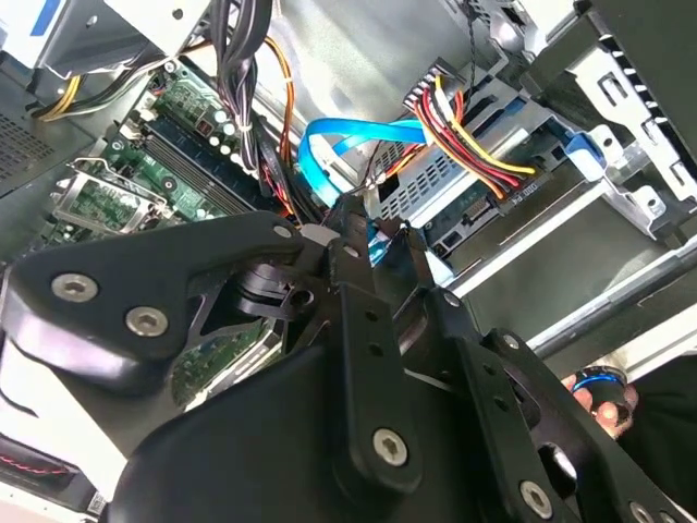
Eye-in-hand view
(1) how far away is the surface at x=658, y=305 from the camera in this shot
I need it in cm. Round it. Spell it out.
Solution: eighteen centimetres
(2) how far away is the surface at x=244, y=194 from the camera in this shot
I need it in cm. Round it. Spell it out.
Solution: thirty centimetres
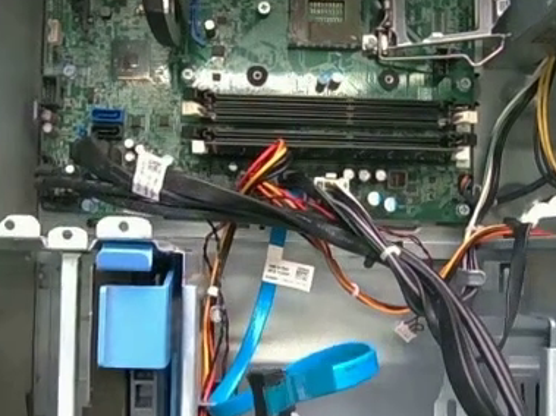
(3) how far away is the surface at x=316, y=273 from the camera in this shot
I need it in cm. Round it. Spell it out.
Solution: thirty-four centimetres
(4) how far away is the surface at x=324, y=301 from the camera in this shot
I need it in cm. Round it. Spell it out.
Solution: thirty-four centimetres
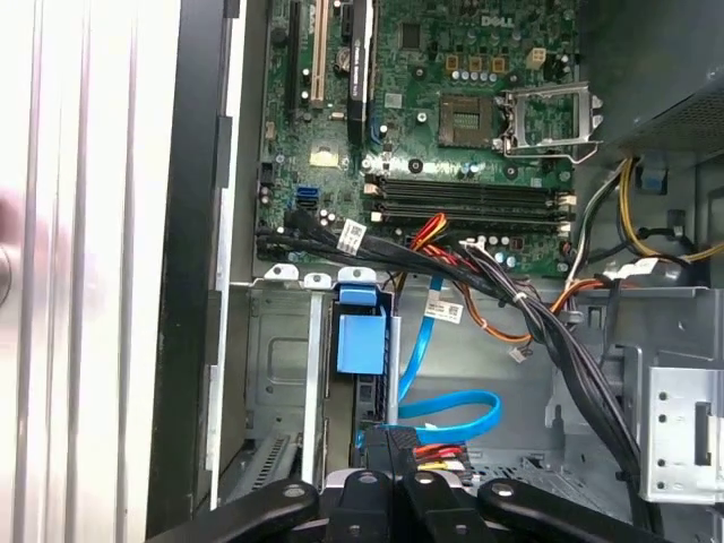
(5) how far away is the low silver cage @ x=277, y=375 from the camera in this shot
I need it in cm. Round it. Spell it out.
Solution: thirty-five centimetres
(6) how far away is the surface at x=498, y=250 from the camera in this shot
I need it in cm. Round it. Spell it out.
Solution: thirty-five centimetres
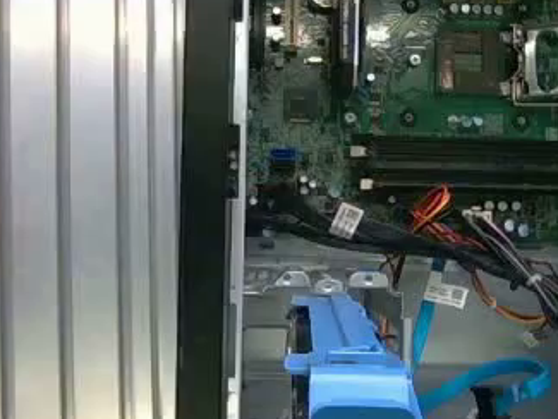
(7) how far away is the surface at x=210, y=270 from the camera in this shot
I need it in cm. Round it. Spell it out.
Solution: twenty-nine centimetres
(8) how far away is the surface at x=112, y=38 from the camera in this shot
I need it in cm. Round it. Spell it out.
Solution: forty-six centimetres
